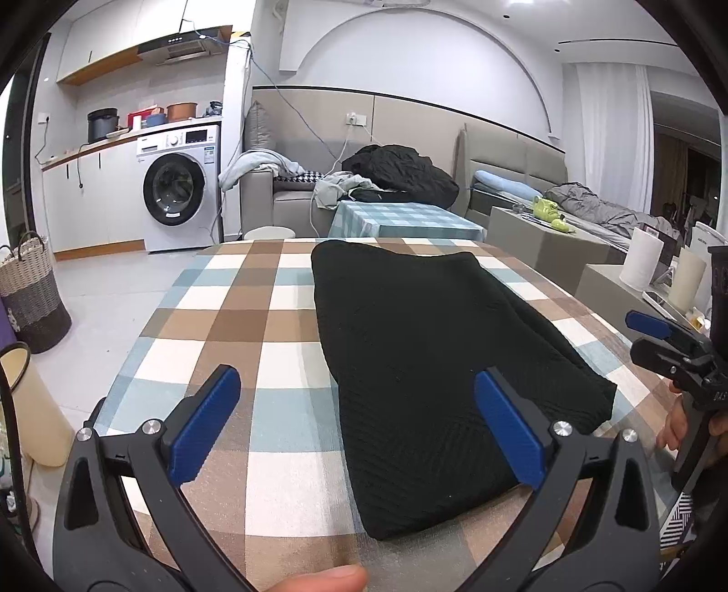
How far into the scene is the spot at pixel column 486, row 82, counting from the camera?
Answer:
230.5cm.
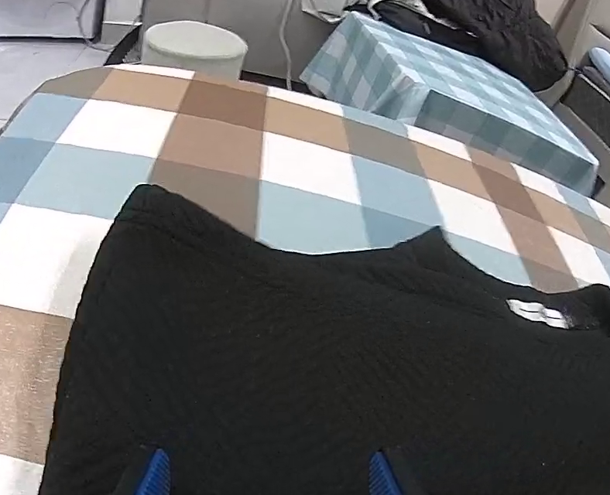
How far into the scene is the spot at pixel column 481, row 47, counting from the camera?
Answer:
147.5cm.
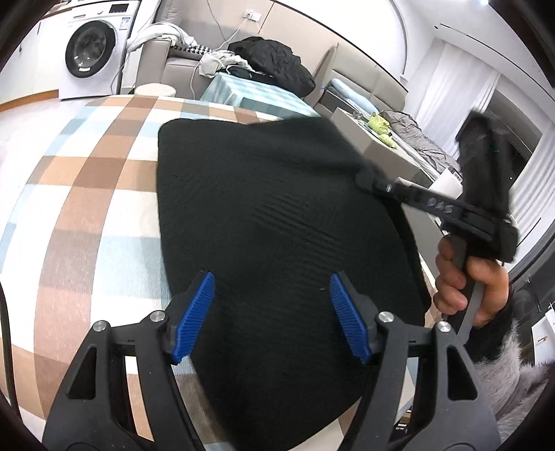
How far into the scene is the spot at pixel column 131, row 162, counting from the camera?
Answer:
24.4cm.
